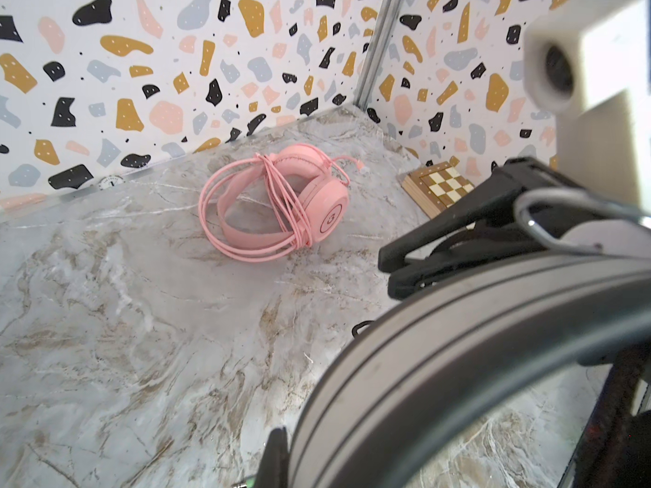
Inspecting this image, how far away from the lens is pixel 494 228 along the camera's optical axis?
165 millimetres

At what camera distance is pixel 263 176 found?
53.8cm

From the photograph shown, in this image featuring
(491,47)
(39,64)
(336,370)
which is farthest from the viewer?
(491,47)

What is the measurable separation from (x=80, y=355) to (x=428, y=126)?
0.78 meters

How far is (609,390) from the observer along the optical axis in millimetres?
125

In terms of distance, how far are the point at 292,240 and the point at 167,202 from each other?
217 millimetres

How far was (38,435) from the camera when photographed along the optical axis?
0.29 metres

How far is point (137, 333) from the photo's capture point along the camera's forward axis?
14.58 inches

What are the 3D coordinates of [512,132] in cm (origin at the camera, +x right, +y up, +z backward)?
(36.4, 20.0, -66.6)

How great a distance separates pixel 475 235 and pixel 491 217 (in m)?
0.01

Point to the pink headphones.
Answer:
[273, 204]

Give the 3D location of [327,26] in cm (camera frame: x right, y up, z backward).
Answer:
(-0.1, 39.4, -65.3)

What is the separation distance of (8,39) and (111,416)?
16.17 inches

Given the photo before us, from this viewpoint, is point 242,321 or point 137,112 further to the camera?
point 137,112

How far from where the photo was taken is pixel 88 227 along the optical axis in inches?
17.31

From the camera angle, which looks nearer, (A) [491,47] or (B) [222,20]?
(B) [222,20]

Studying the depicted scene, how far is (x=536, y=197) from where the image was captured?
0.16 m

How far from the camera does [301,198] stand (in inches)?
18.09
